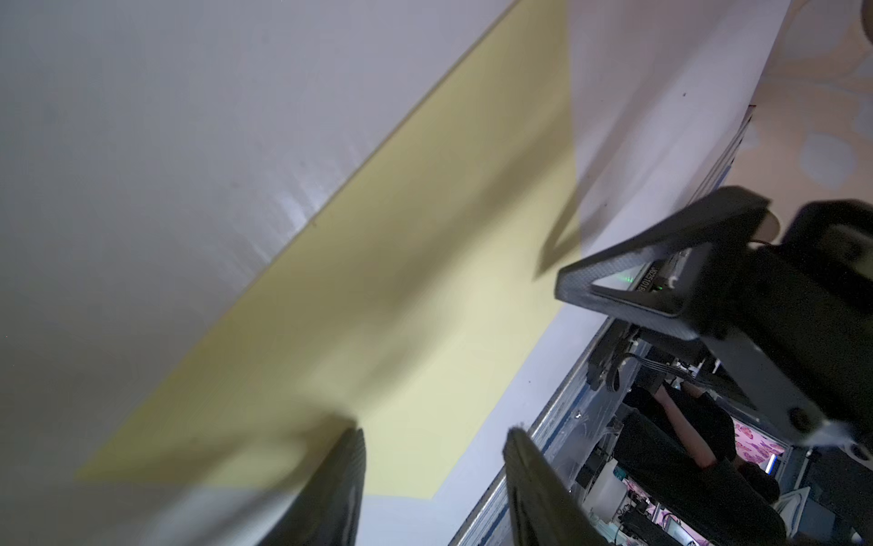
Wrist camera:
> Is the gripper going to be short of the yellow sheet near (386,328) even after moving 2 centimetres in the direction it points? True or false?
false
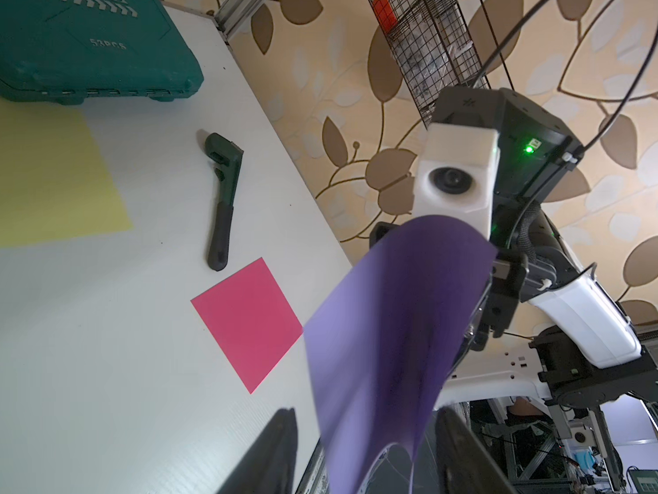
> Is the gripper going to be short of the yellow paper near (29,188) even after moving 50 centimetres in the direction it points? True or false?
false
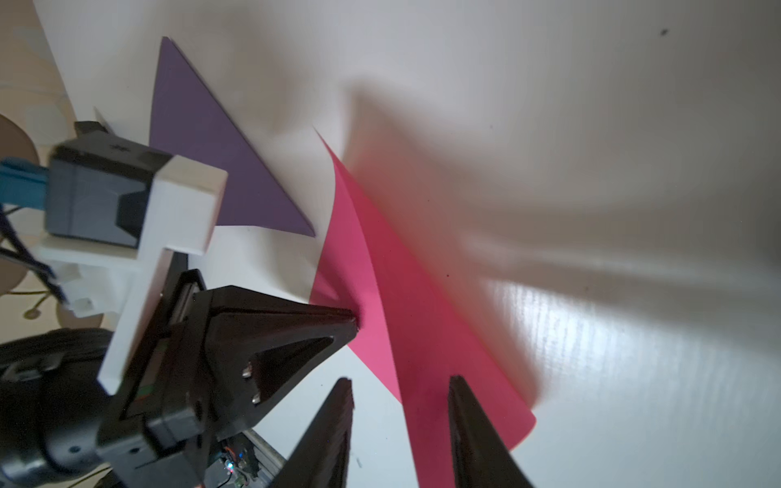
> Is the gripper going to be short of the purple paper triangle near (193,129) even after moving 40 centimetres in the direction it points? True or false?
false
